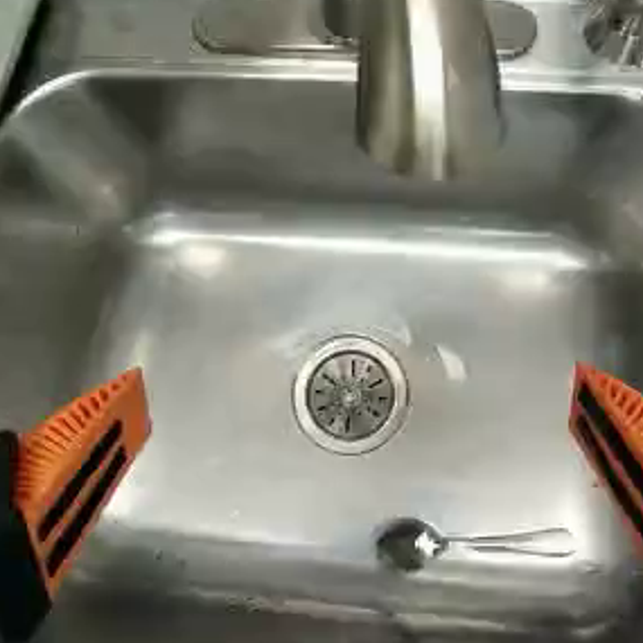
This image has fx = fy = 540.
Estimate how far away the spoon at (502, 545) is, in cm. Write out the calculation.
True size ~ 17.1 cm
Edges: (377, 545), (574, 545)
Apparent size = 574 - 377 = 197 px
Depth = focal length * true size / apparent size = 540 * 17.1 / 197 = 46.9 cm
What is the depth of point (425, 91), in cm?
17.3
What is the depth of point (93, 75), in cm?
42.2
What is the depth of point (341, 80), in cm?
40.5
